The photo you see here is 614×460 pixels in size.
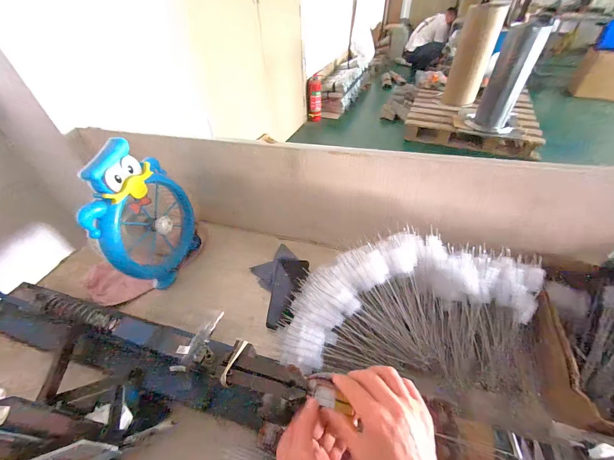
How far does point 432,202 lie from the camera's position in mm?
534

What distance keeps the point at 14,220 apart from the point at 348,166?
1.10 m

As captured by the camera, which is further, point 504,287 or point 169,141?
point 169,141

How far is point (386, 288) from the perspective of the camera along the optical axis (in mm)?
463

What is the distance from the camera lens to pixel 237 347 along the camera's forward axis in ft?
1.18

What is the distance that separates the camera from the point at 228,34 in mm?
1769

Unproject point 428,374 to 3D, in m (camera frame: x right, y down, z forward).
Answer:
(0.205, 0.243, 0.445)

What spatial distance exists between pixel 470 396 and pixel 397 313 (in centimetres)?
16.7

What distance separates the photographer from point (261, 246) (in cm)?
68.9

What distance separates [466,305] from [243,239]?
1.696ft

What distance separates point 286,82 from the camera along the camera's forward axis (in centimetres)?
237.7

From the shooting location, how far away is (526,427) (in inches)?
15.51

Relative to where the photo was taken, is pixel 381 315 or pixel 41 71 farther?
pixel 41 71

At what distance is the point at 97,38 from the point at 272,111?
1.47m

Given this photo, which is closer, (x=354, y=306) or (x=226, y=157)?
(x=354, y=306)

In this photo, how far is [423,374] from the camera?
44.6 cm

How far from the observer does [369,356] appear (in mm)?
453

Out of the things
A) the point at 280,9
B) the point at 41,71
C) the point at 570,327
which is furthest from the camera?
the point at 280,9

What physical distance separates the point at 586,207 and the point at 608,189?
1.50 inches

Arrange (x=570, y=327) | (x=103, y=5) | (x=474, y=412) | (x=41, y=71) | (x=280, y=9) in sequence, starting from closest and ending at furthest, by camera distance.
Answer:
(x=474, y=412) → (x=570, y=327) → (x=41, y=71) → (x=103, y=5) → (x=280, y=9)

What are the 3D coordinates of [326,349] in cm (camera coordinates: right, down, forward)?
(3.3, 20.2, 44.6)

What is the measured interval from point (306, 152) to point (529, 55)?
2.49 meters

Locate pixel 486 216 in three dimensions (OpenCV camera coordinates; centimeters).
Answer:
(35.2, -2.7, 51.9)
